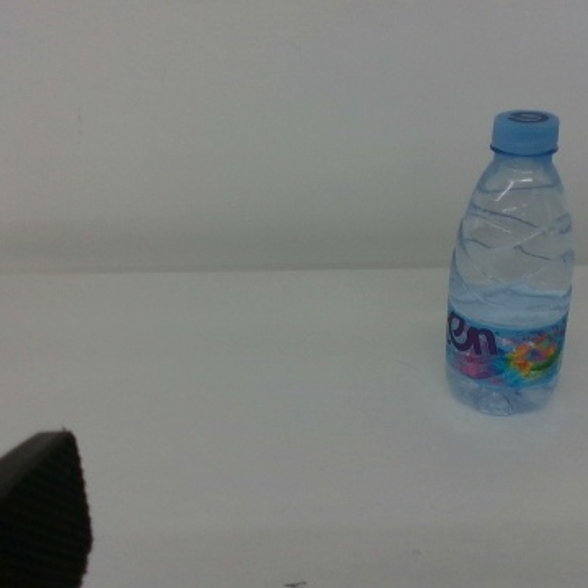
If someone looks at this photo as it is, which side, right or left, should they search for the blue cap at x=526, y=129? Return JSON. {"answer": "right"}
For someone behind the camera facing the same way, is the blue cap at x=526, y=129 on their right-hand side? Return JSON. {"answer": "yes"}
